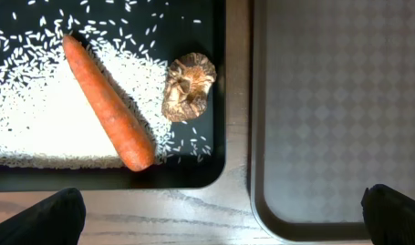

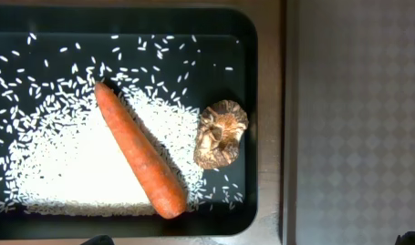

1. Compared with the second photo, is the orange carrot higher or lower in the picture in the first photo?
Higher.
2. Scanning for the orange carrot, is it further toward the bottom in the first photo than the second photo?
No.
